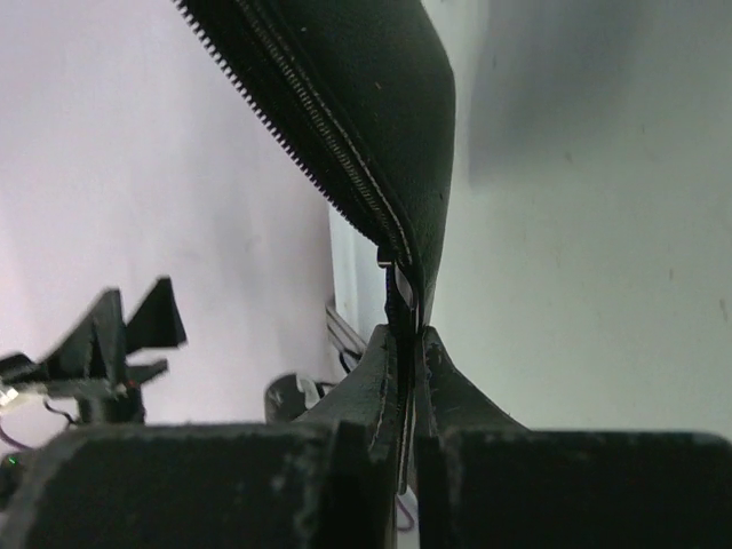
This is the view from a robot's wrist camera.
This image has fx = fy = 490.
**point x=490, y=233 or point x=296, y=363 nearer to camera**
point x=490, y=233

**distance camera point x=57, y=166
I need it in inches.**
approximately 28.7 inches

**Say the depth of point x=261, y=329. I need it in inches.**
approximately 34.3 inches

**For this image, determine the depth of point x=268, y=143. I need it in inches.**
approximately 31.7 inches

